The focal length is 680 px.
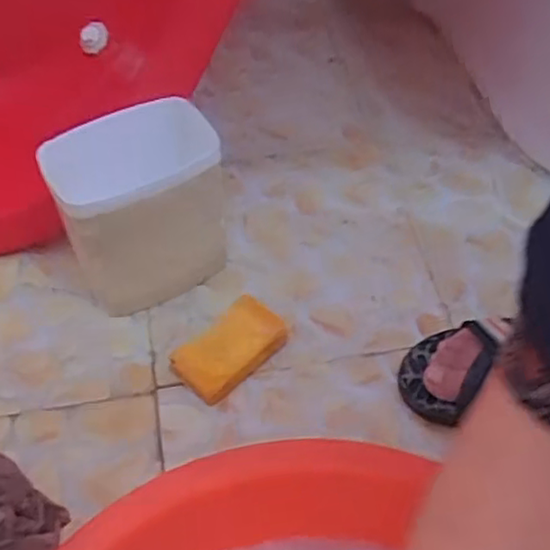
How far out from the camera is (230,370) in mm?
617

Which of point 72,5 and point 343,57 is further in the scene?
point 343,57

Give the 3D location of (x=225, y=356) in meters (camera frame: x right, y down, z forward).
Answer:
(-0.046, 0.075, 0.621)

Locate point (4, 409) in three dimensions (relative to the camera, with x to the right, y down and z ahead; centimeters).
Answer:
(-24.7, 12.3, 61.5)

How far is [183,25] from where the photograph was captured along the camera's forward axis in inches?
34.37

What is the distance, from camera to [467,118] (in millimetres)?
867

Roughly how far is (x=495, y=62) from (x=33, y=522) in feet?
3.03

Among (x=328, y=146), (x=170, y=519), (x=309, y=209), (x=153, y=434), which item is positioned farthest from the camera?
(x=328, y=146)

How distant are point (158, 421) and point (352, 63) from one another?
1.880ft

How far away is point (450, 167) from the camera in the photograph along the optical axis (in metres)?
0.82

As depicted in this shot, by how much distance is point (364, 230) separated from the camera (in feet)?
2.46

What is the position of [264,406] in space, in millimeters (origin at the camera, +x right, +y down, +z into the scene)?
(-10, 121, 621)

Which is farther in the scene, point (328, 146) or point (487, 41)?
point (487, 41)

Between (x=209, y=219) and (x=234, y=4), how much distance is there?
376 mm

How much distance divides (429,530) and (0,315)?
20.50 inches

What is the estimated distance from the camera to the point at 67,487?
573mm

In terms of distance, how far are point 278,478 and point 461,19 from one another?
2.468ft

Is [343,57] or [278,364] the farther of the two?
[343,57]

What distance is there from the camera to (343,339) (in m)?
0.67

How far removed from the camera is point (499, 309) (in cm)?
68.9

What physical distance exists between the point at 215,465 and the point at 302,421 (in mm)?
181

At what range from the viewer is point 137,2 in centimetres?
77.8

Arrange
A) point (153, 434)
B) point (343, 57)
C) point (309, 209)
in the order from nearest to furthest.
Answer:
point (153, 434)
point (309, 209)
point (343, 57)
